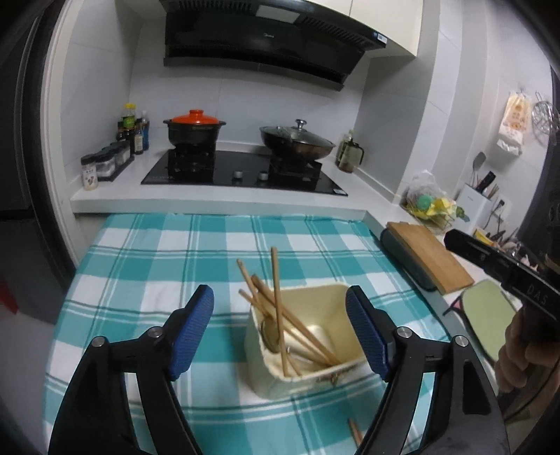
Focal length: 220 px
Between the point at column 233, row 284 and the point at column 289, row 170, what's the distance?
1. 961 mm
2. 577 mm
2. 577 mm
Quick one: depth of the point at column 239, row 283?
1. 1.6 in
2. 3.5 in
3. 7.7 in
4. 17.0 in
4. 17.0 in
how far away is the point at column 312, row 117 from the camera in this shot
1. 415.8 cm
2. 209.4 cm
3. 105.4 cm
3. 105.4 cm
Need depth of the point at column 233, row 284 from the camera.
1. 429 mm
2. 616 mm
1. 429 mm
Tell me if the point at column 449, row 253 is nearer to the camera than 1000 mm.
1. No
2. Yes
2. Yes
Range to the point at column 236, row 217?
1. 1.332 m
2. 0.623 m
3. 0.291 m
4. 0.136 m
2. 0.623 m
